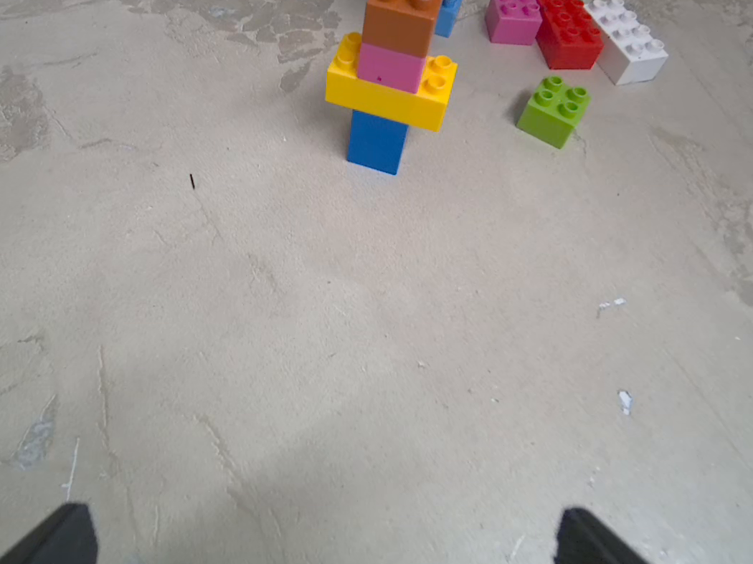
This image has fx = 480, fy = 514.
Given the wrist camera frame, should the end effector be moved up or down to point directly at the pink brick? up
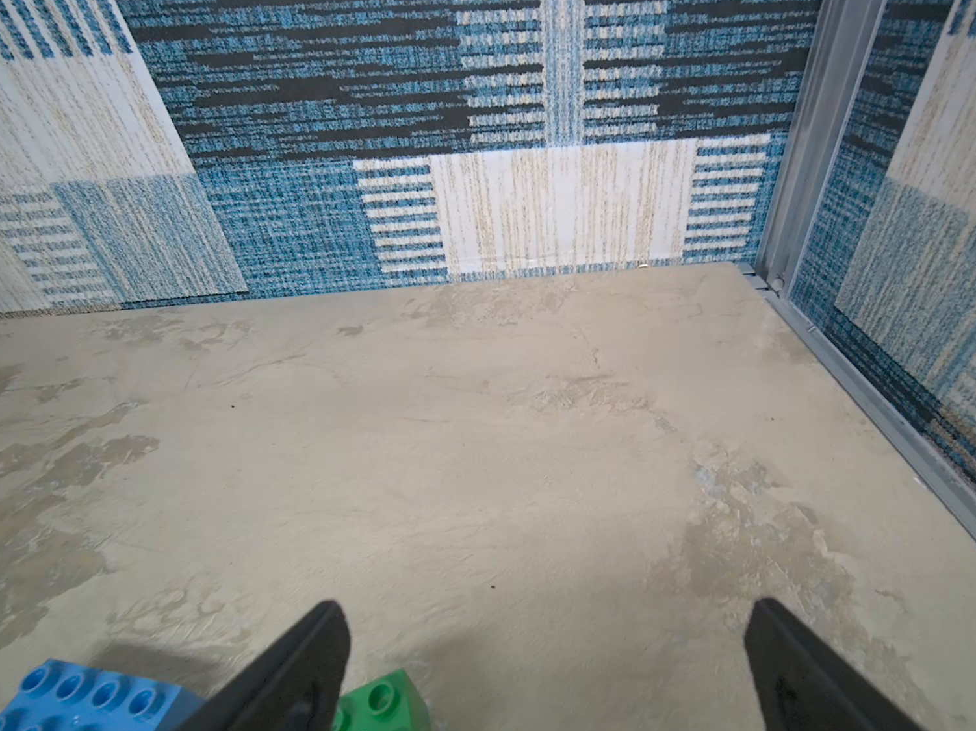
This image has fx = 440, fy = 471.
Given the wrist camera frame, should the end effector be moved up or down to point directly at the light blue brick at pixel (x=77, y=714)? down
